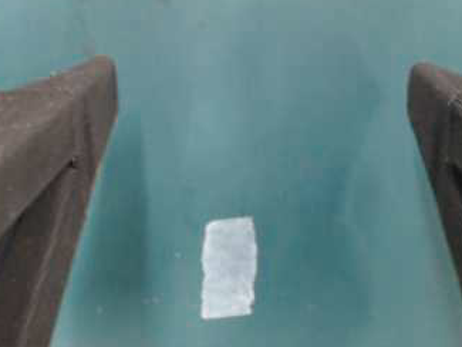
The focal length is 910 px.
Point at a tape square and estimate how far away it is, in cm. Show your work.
Pixel: (229, 265)
Edge pixels: (229, 218), (229, 317)
Apparent span = 317 - 218 = 99 px
Real span: about 1.9 cm
Distance from the camera = focal length * real span / apparent span = 910 * 1.9 / 99 = 17.5 cm
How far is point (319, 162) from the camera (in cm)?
17.7
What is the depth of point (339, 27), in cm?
18.0
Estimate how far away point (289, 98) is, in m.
0.178
